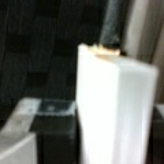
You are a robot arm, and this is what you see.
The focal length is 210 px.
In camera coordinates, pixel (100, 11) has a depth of 13 inches.
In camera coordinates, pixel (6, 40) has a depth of 12 inches.
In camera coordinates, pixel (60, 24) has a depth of 13 inches.
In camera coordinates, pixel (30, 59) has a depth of 13 inches.
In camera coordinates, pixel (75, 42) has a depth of 14 inches.
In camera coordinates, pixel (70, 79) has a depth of 15 inches.
